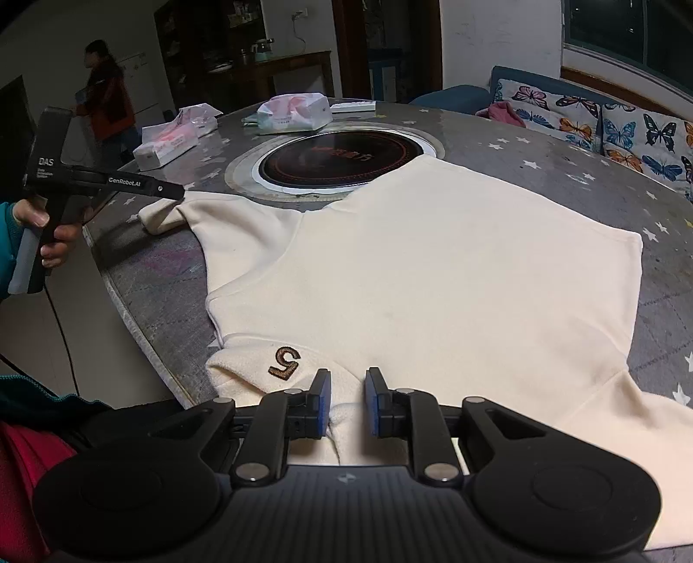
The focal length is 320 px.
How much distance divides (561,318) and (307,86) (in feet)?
9.315

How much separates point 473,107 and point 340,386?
1.647 m

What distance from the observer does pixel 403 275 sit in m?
0.210

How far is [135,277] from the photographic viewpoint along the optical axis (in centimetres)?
27.4

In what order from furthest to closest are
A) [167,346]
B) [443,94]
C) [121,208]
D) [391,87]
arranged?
1. [391,87]
2. [443,94]
3. [121,208]
4. [167,346]

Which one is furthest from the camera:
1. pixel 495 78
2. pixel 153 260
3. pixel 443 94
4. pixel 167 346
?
pixel 495 78

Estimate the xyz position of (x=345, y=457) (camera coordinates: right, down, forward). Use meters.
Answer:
(-0.001, 0.068, 0.127)

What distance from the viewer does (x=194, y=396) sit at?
178 millimetres

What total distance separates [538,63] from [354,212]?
2.001 metres

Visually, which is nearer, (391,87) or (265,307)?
(265,307)

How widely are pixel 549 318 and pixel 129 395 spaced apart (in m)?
1.304

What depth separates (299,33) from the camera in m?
1.977

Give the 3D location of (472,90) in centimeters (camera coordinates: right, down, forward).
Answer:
(67.9, -113.9, 137.4)

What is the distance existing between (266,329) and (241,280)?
0.050m

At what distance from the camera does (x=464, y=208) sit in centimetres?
27.7

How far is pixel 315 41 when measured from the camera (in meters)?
1.987

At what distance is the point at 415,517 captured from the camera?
1.73 inches

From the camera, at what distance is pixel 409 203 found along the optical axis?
0.289 metres

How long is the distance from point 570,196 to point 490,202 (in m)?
0.134

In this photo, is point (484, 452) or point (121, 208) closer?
point (484, 452)

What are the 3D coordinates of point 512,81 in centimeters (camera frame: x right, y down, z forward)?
(94.0, -124.6, 133.1)

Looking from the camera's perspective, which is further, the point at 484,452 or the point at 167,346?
the point at 167,346

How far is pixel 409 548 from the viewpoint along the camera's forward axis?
0.122ft
